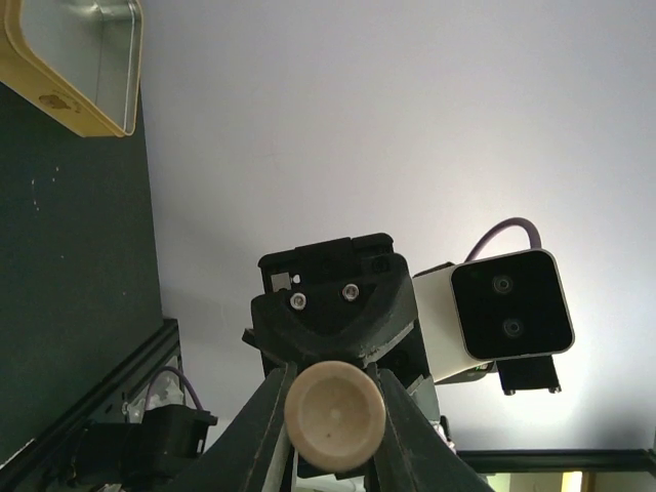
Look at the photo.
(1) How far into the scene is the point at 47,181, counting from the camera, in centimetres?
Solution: 42 cm
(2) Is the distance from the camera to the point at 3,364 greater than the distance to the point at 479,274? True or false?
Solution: true
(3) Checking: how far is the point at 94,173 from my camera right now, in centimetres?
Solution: 50 cm
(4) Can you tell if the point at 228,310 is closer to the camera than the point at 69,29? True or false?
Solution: false
